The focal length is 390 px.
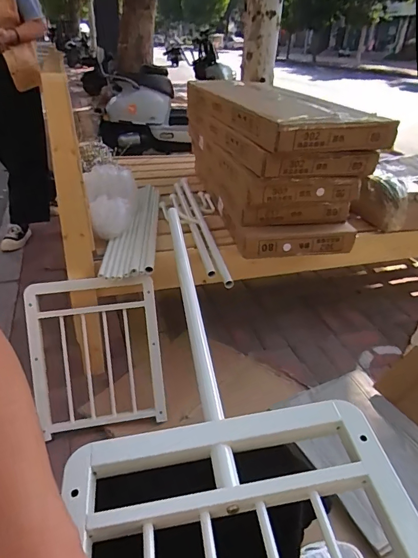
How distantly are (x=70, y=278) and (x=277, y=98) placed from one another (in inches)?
45.52

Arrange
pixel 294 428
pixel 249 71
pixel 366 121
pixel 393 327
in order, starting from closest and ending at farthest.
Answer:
1. pixel 294 428
2. pixel 366 121
3. pixel 393 327
4. pixel 249 71

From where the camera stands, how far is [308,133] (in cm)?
101.9

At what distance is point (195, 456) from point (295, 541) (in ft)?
1.05

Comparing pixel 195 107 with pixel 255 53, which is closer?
pixel 195 107

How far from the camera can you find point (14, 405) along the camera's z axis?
0.39m

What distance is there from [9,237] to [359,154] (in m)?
1.79

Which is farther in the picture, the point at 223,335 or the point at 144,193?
the point at 144,193

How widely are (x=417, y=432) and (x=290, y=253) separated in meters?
0.62

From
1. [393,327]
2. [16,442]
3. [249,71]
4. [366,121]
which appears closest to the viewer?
[16,442]

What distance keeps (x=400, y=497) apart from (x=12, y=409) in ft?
1.30

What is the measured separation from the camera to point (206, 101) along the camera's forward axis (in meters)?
1.50

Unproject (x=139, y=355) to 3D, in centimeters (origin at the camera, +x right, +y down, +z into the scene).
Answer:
(-20.9, 22.9, 118.2)

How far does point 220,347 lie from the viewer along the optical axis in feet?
4.79

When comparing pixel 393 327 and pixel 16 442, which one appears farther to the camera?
pixel 393 327

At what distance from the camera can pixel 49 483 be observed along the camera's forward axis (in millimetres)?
368

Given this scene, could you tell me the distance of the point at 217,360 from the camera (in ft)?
4.61

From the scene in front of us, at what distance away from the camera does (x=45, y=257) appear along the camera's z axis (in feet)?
6.66

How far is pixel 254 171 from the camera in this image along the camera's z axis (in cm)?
115.5

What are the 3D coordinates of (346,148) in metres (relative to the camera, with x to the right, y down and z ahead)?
(0.384, -0.364, 1.097)

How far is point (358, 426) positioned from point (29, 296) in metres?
0.94

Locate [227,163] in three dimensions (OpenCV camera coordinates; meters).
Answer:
(0.065, -0.400, 1.361)

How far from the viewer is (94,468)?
439 millimetres
